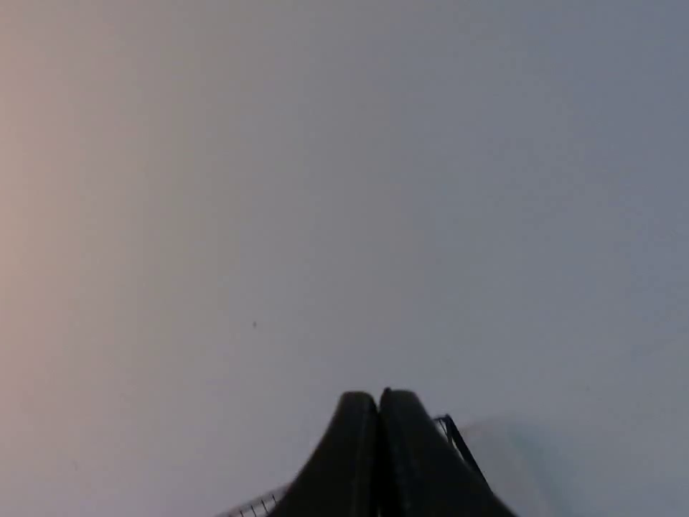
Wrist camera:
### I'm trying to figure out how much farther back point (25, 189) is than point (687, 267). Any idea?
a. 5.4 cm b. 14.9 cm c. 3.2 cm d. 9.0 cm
d.

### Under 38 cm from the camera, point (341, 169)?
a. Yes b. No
b.

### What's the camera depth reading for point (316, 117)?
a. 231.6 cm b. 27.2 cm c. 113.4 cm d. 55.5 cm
d.

